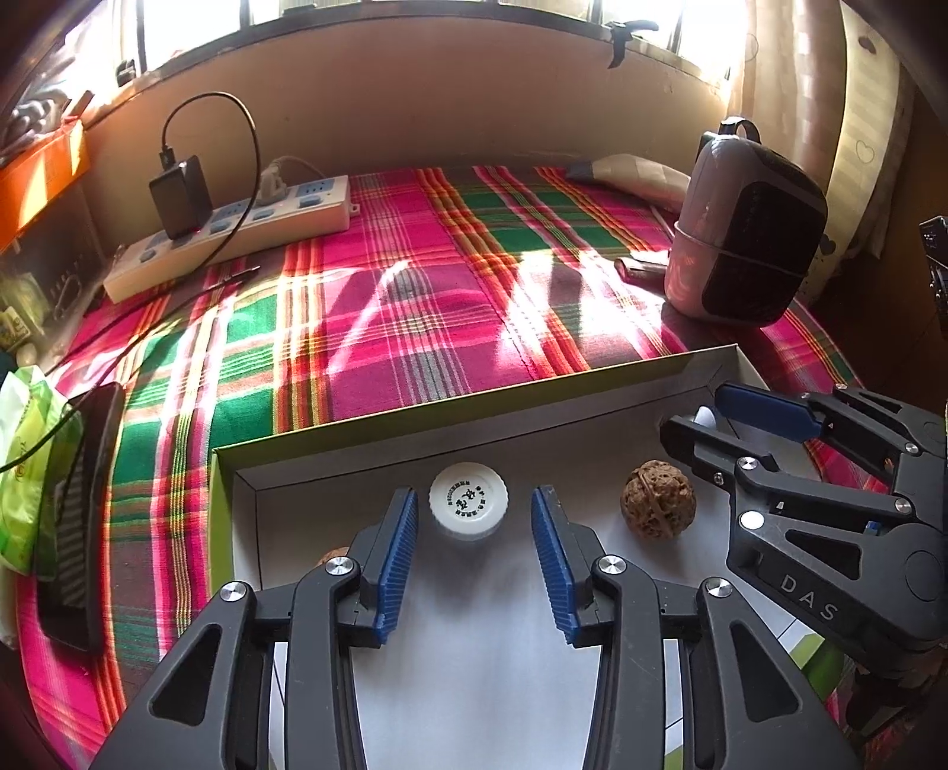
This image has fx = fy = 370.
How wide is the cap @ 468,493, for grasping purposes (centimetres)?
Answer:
2.6 centimeters.
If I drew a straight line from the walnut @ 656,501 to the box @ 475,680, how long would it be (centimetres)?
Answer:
8.9 centimeters.
